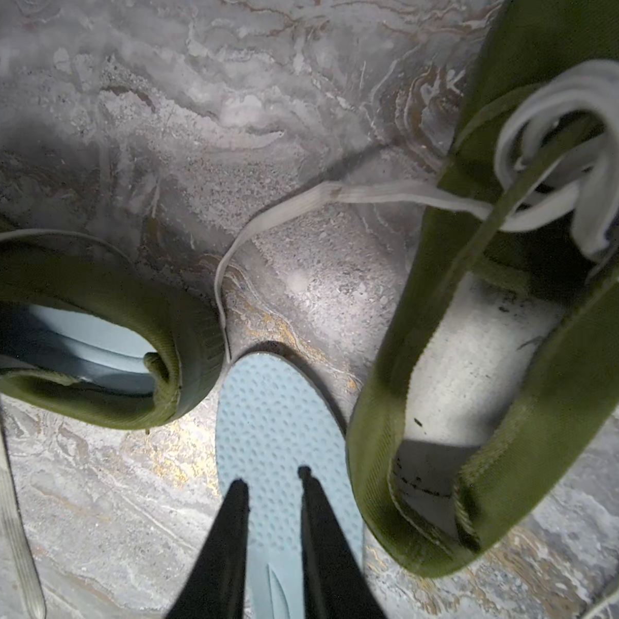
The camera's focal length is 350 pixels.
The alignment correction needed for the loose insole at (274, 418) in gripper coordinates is 0.1 inches left and 2.2 inches down.
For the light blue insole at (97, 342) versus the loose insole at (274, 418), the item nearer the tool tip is the loose insole.
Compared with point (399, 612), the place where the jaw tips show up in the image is higher.
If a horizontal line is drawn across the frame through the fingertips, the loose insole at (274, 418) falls above it.
